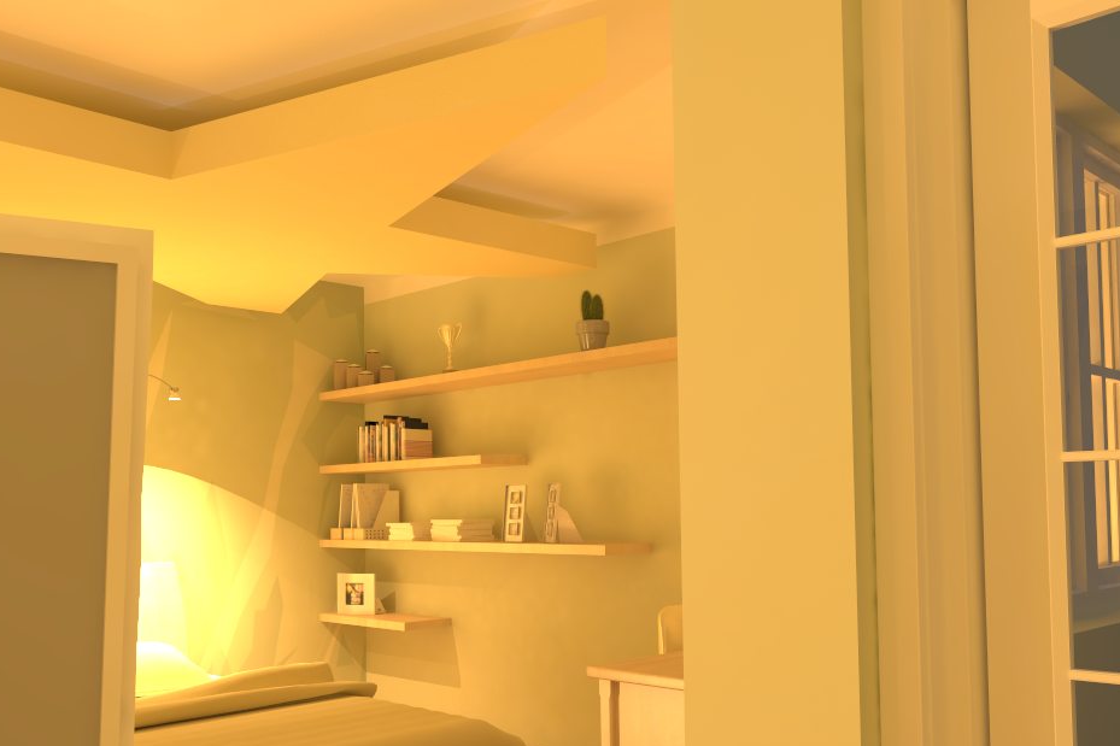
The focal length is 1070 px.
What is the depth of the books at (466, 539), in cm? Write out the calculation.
Edges: (432, 539), (493, 538)
Physical span ≈ 29.5 cm
Span in the image = sqrt((493 - 432)^2 + (539 - 538)^2) = 61 px
Distance = focal length * physical span / span in the image = 1070 * 29.5 / 61 = 517.5 cm
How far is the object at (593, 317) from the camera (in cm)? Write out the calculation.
Edges: (587, 290), (587, 350)
Physical span ≈ 25.6 cm
Span in the image = 350 - 290 = 60 px
Distance = focal length * physical span / span in the image = 1070 * 25.6 / 60 = 456.5 cm
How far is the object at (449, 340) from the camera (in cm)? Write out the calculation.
Edges: (452, 324), (444, 371)
Physical span ≈ 23.5 cm
Span in the image = sqrt((452 - 444)^2 + (371 - 324)^2) = 48 px
Distance = focal length * physical span / span in the image = 1070 * 23.5 / 48 = 523.9 cm
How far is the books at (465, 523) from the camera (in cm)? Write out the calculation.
Edges: (431, 523), (493, 523)
Physical span ≈ 30.4 cm
Span in the image = 493 - 431 = 62 px
Distance = focal length * physical span / span in the image = 1070 * 30.4 / 62 = 524.6 cm
